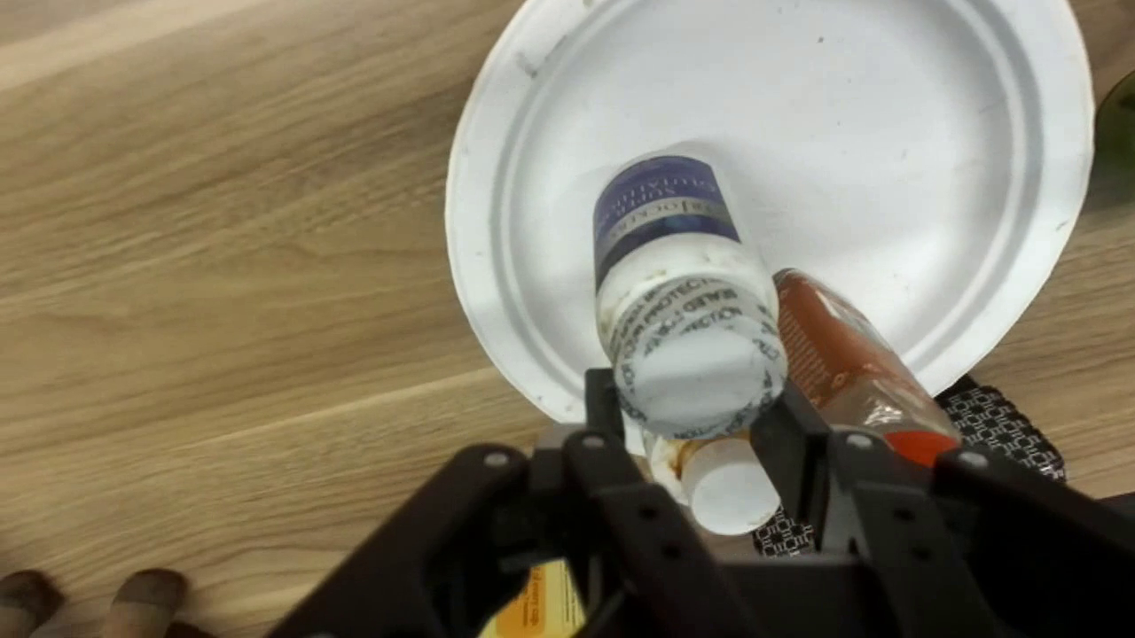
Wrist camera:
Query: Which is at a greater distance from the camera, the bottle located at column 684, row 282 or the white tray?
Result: The white tray is deeper.
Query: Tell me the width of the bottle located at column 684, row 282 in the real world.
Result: Best guess: 1.8 inches.
